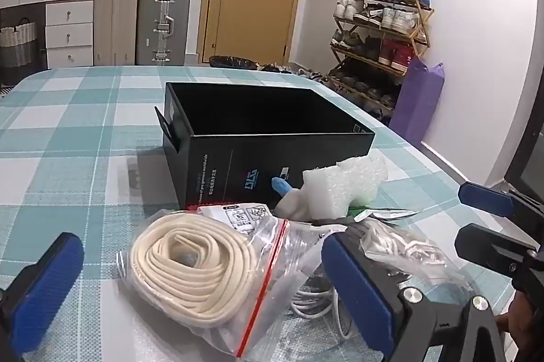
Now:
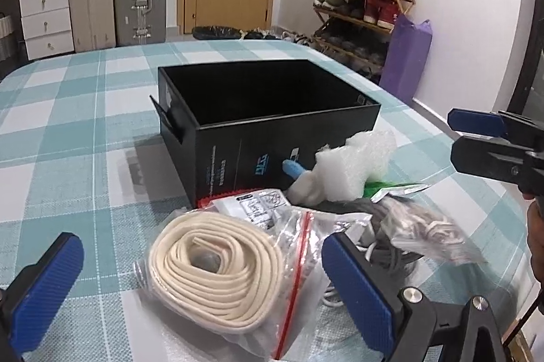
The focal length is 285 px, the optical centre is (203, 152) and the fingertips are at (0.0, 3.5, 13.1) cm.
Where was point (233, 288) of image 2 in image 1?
[205, 282]
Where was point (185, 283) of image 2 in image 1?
[162, 275]
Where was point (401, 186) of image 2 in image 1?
[386, 210]
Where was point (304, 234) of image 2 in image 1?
[278, 238]
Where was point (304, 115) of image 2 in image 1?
[296, 136]
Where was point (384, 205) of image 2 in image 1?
[365, 225]
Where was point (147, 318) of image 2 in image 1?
[121, 307]
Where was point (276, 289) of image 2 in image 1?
[246, 287]
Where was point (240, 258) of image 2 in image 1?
[215, 256]
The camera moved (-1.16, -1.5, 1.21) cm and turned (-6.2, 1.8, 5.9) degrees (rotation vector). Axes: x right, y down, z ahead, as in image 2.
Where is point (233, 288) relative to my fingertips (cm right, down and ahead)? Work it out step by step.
Match in image 1: (205, 282)
Lens distortion: noticeable, but triangulation still works here
With the camera's turn undone = (205, 282) rotated by (6.2, -1.8, -5.9) degrees = (207, 246)
Disparity in y = 246 - 288 = -42 px
Pixels from centre = 246 - 152 = 94 px
Depth = (focal length × move down - pixels from centre × move ahead) / disparity = (285 × (-1.5) - 94 × 1.21) / (-42) = (-427.5 - 113.74) / (-42) = -541.24 / (-42) = 12.9 cm
Right of the camera ≈ 1.5 cm
Down from the camera ≈ 6.8 cm
From the fingertips = (right, down, depth) - fingertips = (1.5, 6.8, 12.9) - (0.0, 3.5, 13.1) = (1.5, 3.3, -0.2) cm
Between the fingers? no
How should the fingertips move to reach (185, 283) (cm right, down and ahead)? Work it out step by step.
Match in image 1: (162, 275)
Lens distortion: small
With the camera's turn undone = (162, 275) rotated by (6.2, -1.8, -5.9) degrees = (166, 244)
Disparity in y = 244 - 283 = -39 px
Pixels from centre = 244 - 152 = 92 px
Depth = (focal length × move down - pixels from centre × move ahead) / disparity = (285 × (-1.5) - 92 × 1.21) / (-39) = (-427.5 - 111.32) / (-39) = -538.82 / (-39) = 13.8 cm
Right of the camera ≈ -1.0 cm
Down from the camera ≈ 6.9 cm
From the fingertips = (right, down, depth) - fingertips = (-1.0, 6.9, 13.8) - (0.0, 3.5, 13.1) = (-1.0, 3.4, 0.7) cm
Between the fingers? no
